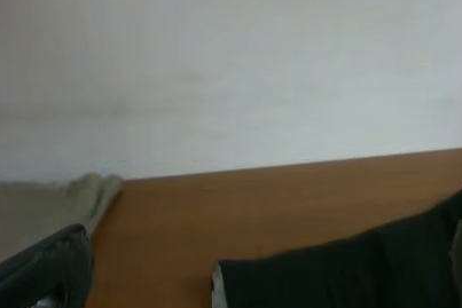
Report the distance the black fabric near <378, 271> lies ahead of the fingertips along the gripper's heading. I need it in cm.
Approximately 21 cm.
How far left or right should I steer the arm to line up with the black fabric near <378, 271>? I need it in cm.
Probably 11 cm right.
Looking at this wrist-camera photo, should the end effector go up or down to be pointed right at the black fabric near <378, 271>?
Go down to aim at the black fabric near <378, 271>.
